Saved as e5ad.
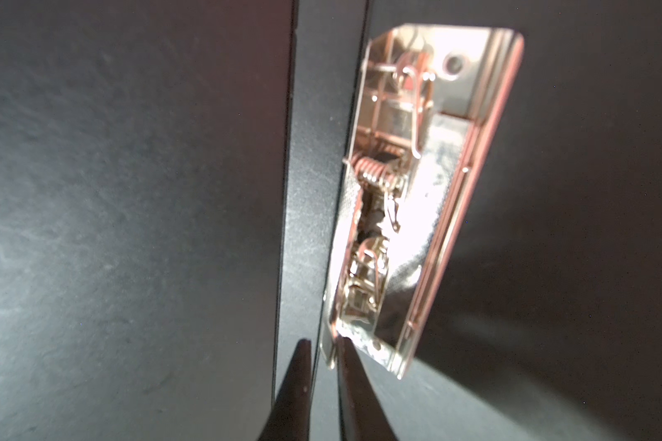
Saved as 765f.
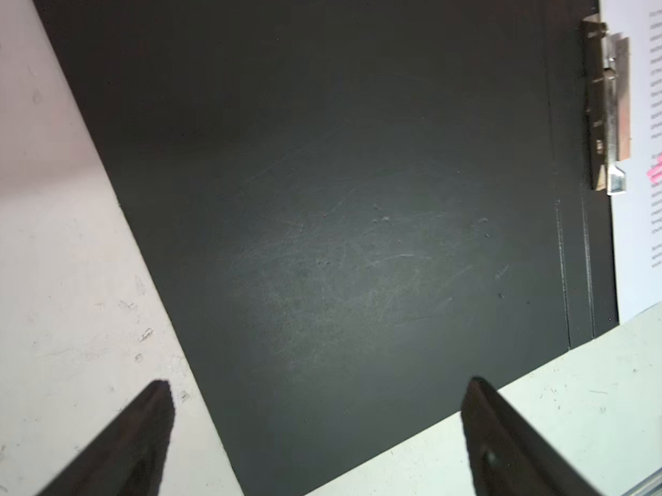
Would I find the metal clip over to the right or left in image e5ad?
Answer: right
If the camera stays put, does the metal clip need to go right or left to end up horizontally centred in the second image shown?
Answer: left
